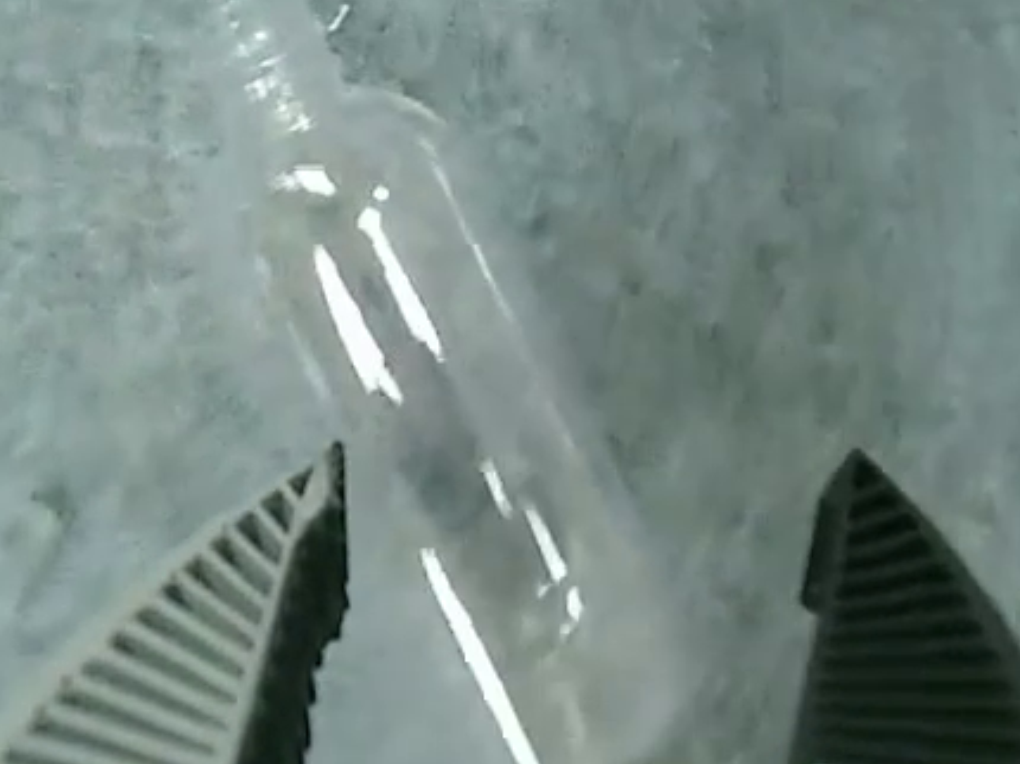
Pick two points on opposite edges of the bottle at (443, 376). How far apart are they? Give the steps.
Physical size ≈ 3.3 cm
Opposite edges: (348, 424), (535, 331)
Size in the image = √((535 - 348)² + (424 - 331)²) = 209 px
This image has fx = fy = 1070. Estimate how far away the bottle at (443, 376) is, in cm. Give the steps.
Distance from the camera = focal length × physical size / size in the image = 1070 × 3.3 / 209 = 16.9 cm
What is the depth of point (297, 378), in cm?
16.5
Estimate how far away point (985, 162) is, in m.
0.179
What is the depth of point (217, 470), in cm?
16.3
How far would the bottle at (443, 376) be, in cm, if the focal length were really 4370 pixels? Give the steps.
Distance from the camera = focal length × physical size / size in the image = 4370 × 3.3 / 209 = 69.0 cm
